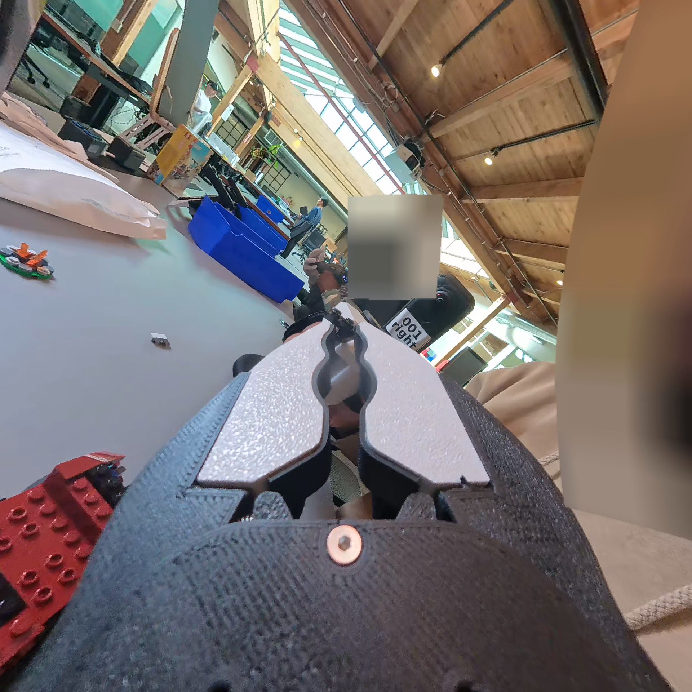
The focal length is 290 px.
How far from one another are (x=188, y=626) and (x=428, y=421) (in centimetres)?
6.1

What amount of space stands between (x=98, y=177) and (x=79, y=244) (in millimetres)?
135

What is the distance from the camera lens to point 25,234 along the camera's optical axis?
0.275 m

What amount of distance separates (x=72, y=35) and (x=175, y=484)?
3653mm

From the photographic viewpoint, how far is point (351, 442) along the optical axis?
407 mm

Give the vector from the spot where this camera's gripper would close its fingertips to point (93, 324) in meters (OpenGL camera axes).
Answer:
(-0.220, 0.010, -0.109)

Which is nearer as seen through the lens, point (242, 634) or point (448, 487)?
point (242, 634)

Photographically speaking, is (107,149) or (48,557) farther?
(107,149)

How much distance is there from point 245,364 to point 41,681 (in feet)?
1.090

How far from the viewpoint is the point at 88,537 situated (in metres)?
0.124

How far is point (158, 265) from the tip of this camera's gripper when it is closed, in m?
0.406

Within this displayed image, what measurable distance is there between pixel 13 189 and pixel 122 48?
18.177 ft

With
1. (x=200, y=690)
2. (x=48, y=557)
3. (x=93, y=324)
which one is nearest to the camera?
(x=200, y=690)

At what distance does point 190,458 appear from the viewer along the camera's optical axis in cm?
6.8

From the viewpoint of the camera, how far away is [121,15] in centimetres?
350.8

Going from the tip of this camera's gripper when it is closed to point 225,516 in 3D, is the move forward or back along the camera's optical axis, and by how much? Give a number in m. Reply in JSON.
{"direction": "back", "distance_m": 0.087}

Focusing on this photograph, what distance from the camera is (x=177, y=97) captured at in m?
0.913

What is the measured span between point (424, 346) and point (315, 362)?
0.651ft

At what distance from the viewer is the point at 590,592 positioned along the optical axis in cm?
4.8

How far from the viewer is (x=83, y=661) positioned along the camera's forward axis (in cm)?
3.8

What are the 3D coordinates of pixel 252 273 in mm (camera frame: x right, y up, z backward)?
(-249, 194, -770)

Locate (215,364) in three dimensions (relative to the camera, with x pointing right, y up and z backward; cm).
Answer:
(-15.3, -2.2, -34.1)

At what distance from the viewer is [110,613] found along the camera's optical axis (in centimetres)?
4.5

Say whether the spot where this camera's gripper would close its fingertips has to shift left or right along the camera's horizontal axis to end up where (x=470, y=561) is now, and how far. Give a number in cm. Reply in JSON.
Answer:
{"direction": "right", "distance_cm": 2.1}

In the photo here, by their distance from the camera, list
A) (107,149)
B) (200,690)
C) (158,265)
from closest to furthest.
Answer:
1. (200,690)
2. (158,265)
3. (107,149)

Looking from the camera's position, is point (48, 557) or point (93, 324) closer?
point (48, 557)

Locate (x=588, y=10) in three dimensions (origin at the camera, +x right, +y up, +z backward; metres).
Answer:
(1.691, 2.337, -2.025)
